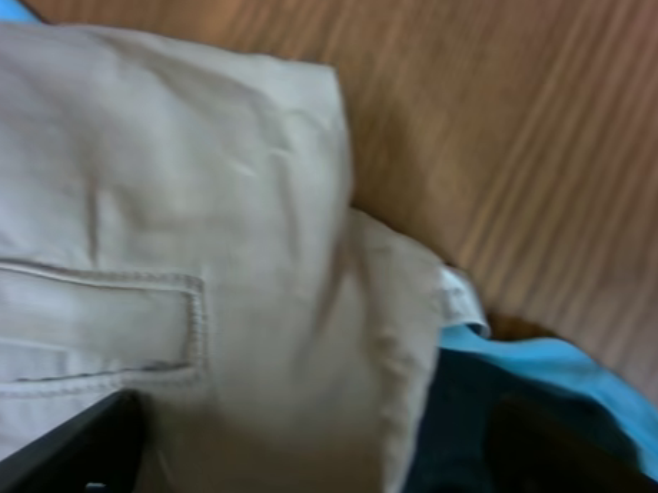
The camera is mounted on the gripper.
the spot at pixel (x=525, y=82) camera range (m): 0.195
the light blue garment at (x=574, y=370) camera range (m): 0.192
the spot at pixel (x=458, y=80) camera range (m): 0.197
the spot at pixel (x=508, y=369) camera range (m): 0.193
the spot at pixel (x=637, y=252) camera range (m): 0.192
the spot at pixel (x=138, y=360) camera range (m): 0.099
